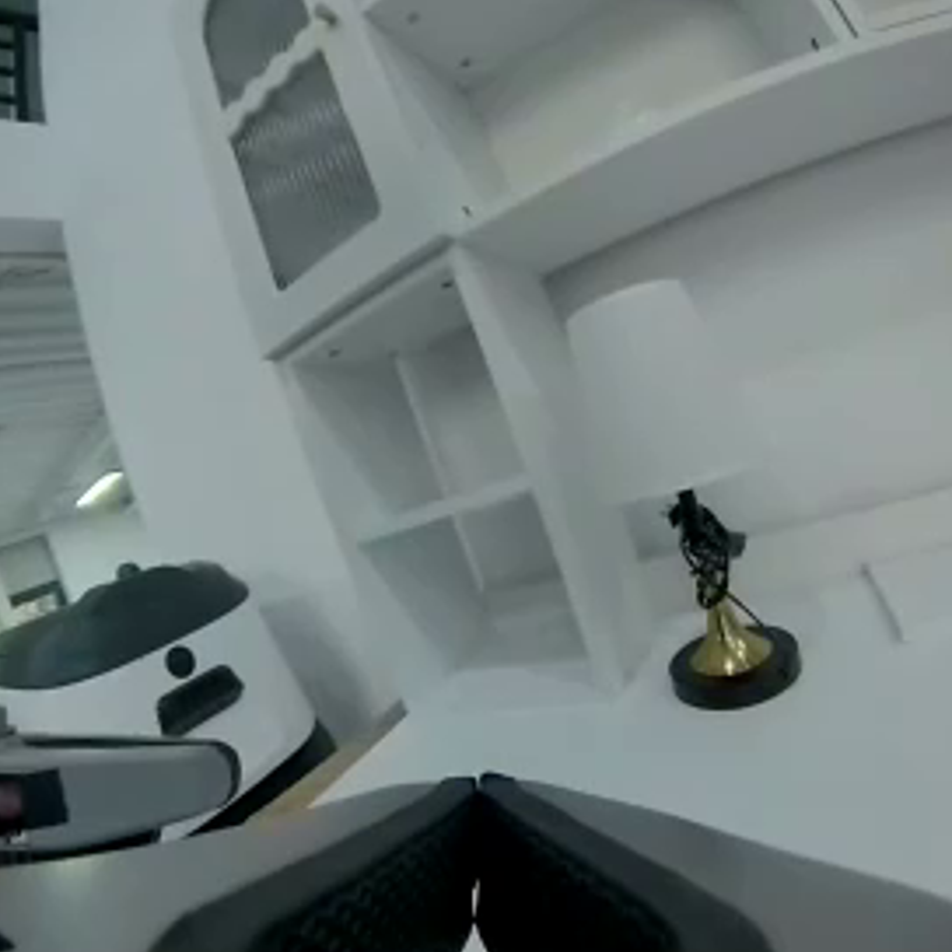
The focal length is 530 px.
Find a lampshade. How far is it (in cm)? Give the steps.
Position in the image: (666, 418)
Endpoints: (627, 288), (684, 486)
Size in pixels = √((684 − 627)² + (486 − 288)²) = 206 px
Physical size ≈ 17.3 cm
Distance = focal length × physical size ÷ size in pixels = 530 × 17.3 ÷ 206 = 44.5 cm
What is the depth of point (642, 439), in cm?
43.1
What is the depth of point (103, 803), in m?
0.138
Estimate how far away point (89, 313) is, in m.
1.410
